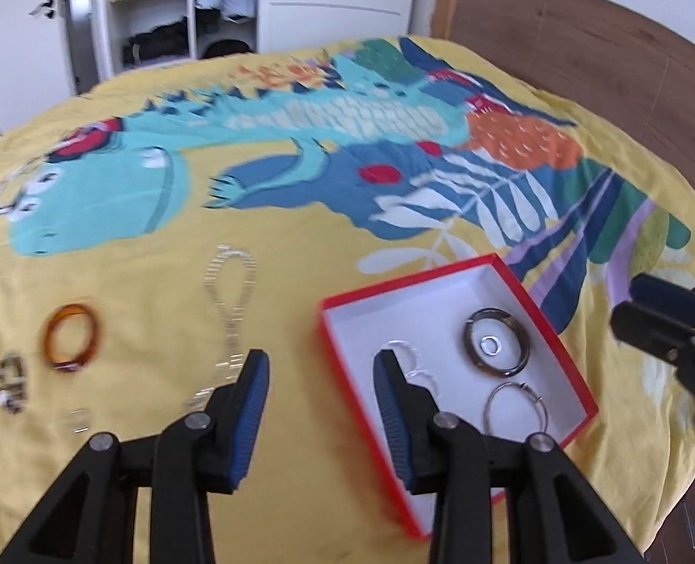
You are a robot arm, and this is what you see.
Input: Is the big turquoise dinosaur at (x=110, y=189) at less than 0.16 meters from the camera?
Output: no
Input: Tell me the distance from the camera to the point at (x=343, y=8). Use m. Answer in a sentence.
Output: The z-distance from the camera to the point at (x=343, y=8) is 1.099 meters.
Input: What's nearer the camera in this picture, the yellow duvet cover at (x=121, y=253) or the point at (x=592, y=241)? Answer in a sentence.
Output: Between the yellow duvet cover at (x=121, y=253) and the point at (x=592, y=241), the one closer to the camera is the yellow duvet cover at (x=121, y=253).
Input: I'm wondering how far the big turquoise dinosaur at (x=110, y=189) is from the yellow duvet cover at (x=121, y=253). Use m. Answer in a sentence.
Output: distance from the yellow duvet cover at (x=121, y=253) to the big turquoise dinosaur at (x=110, y=189) is roughly 0.158 meters
